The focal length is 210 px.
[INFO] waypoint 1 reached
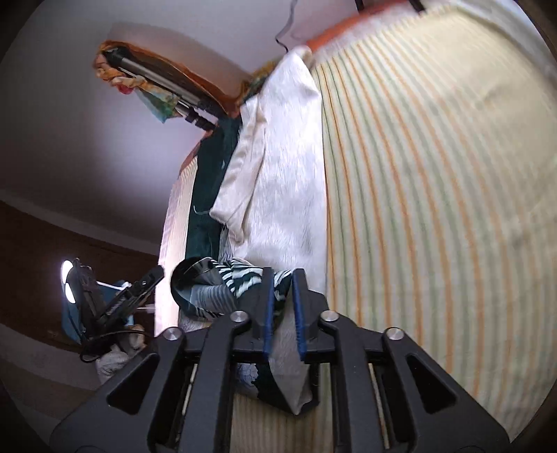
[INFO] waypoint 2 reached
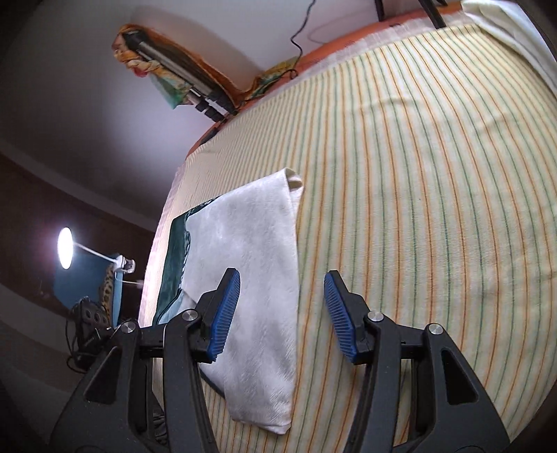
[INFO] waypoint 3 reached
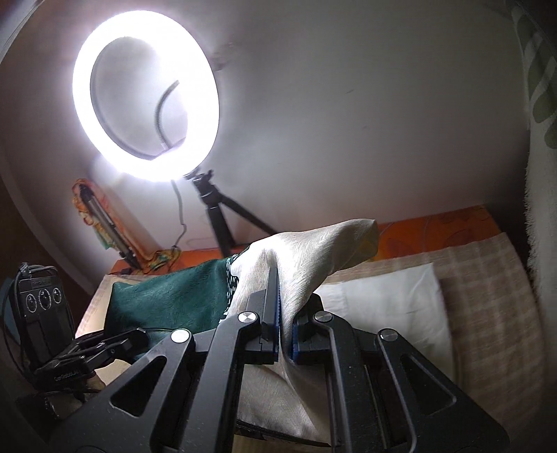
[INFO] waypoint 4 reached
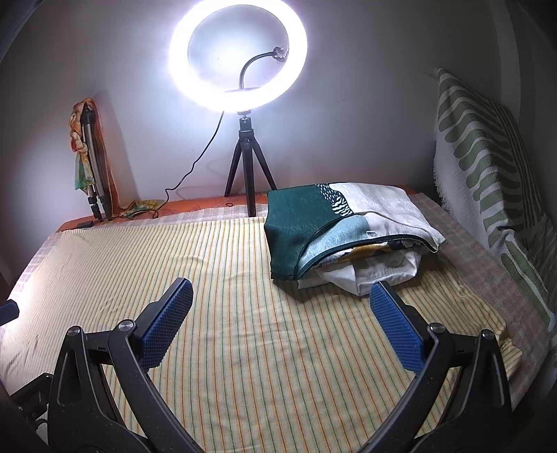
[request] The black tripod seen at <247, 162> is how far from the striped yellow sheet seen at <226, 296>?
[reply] 0.277 m
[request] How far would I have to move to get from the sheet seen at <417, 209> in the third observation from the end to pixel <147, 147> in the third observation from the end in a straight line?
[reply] 0.846 m
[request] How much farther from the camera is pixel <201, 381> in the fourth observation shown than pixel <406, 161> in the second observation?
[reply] 0.067 m
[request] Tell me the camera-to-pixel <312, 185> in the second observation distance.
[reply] 0.171 m
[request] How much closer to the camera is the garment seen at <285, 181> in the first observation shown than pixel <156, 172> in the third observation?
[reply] 0.100 m
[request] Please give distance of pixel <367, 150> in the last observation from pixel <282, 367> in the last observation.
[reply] 0.543 m
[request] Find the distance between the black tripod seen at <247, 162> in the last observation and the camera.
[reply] 0.438 m
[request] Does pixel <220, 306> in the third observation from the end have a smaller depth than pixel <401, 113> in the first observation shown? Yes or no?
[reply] Yes
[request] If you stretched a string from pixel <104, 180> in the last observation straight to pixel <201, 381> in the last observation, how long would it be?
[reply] 0.528 m
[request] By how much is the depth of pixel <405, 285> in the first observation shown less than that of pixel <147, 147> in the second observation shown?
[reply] 0.554 m
